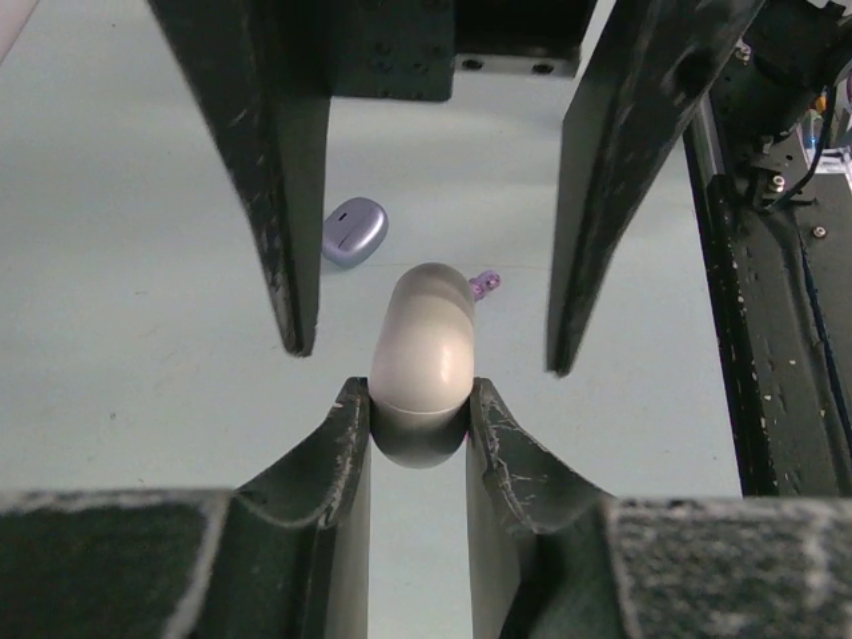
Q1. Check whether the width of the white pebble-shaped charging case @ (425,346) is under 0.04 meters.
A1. Yes.

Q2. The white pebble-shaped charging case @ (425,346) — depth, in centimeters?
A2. 13 centimeters.

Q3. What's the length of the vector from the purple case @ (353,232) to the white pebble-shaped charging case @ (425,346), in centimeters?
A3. 35 centimeters.

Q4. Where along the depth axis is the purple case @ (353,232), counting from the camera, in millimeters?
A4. 467 millimeters.

